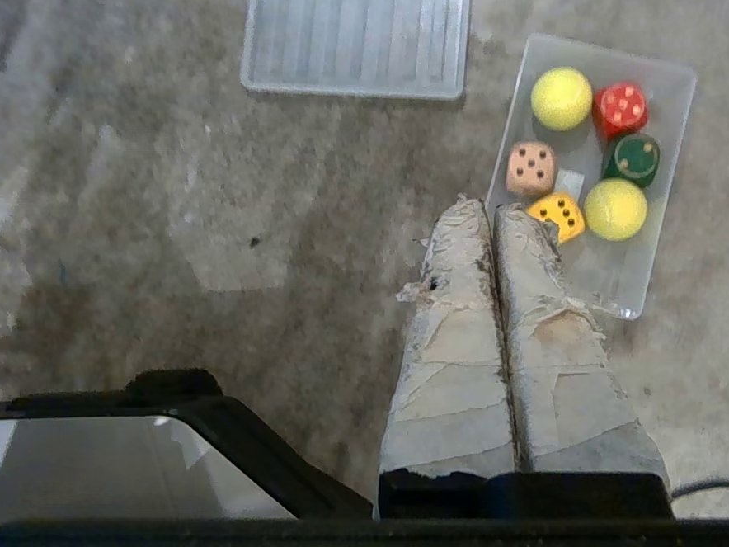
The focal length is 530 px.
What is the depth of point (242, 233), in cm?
64.9
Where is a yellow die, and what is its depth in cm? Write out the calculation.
Position in the image: (559, 215)
Edge pixels: (542, 198), (580, 234)
Apparent span = sqrt((580 - 542)^2 + (234 - 198)^2) = 52 px
Real span: about 5.5 cm
Distance from the camera = focal length * real span / apparent span = 530 * 5.5 / 52 = 56.1 cm
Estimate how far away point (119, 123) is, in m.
0.672
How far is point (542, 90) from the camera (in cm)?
57.1
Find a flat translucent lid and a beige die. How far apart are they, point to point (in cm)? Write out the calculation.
Flat translucent lid: pixel (358, 24), depth: about 65.6 cm
Beige die: pixel (530, 167), depth: about 57.2 cm
Difference in the image plane: about 27.8 cm
Depth difference = 65.6 - 57.2 = 8.4 cm
Straight-line distance = sqrt(difference in the image plane^2 + depth difference^2) = sqrt(27.8^2 + 8.4^2) = 29.0 cm
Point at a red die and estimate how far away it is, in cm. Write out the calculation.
Position in the image: (619, 106)
Edge pixels: (594, 117), (647, 100)
Apparent span = sqrt((647 - 594)^2 + (117 - 100)^2) = 56 px
Real span: about 5.8 cm
Distance from the camera = focal length * real span / apparent span = 530 * 5.8 / 56 = 54.9 cm
